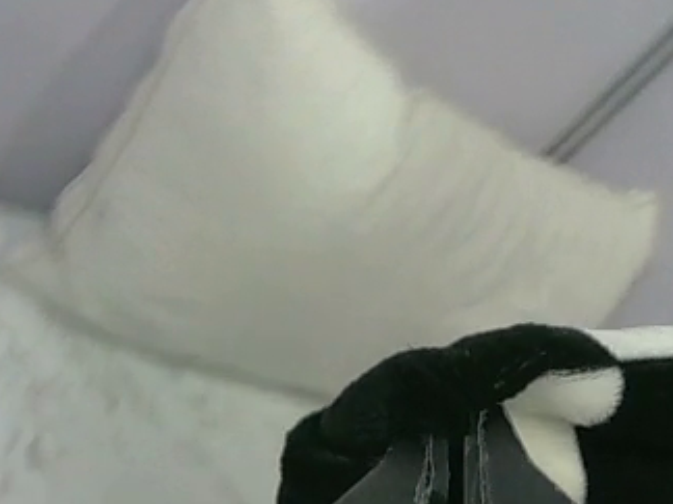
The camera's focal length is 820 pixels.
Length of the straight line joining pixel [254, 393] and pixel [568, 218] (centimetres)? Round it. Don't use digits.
Thirty-nine centimetres.

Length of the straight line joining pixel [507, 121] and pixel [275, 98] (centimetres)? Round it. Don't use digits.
Forty-three centimetres.

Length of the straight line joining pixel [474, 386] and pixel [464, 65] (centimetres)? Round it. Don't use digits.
Eighty-three centimetres.

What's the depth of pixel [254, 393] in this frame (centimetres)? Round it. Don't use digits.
Eighty-six centimetres.

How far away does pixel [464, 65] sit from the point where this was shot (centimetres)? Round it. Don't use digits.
Ninety-two centimetres.

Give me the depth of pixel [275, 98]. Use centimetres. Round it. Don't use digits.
Sixty-eight centimetres.

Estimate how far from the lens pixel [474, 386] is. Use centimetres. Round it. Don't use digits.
Fourteen centimetres.

